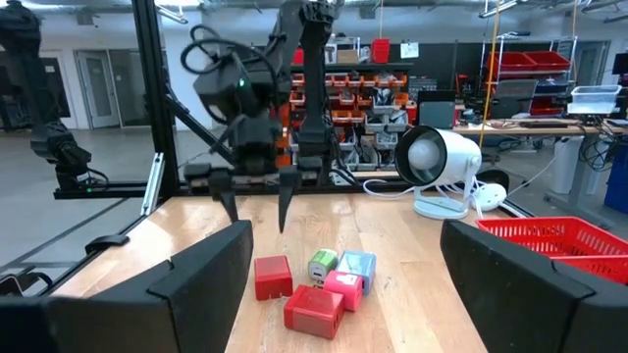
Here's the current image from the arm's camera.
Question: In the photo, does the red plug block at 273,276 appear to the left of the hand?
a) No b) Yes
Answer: b

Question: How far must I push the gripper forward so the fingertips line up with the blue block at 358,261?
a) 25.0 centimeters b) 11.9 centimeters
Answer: a

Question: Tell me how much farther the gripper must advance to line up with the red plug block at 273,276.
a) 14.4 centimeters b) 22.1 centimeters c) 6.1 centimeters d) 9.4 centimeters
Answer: b

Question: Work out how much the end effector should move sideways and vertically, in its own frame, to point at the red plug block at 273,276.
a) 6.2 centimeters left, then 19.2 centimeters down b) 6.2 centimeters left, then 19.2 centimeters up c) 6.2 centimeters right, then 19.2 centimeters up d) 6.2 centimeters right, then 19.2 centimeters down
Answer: a

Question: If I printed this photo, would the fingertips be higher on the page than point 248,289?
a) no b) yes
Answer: b

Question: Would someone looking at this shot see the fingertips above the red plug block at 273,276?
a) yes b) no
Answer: a

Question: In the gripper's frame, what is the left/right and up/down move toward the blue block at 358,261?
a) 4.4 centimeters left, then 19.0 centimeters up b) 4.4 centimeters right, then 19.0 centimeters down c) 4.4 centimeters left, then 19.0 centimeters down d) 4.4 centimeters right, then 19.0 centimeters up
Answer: b

